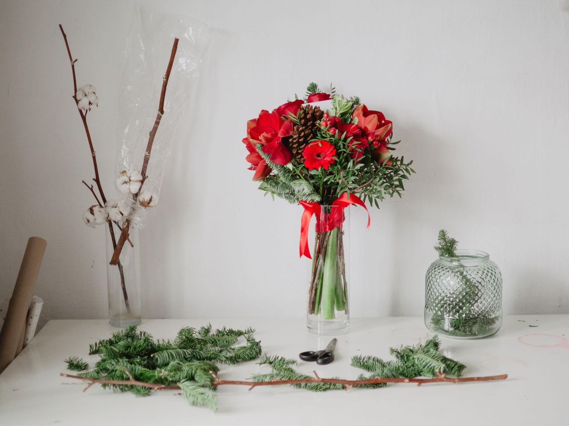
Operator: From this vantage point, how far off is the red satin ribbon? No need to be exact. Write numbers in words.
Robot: five feet
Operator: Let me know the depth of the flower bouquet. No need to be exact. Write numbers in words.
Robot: five feet
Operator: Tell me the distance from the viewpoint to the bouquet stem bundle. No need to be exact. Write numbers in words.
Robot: five feet
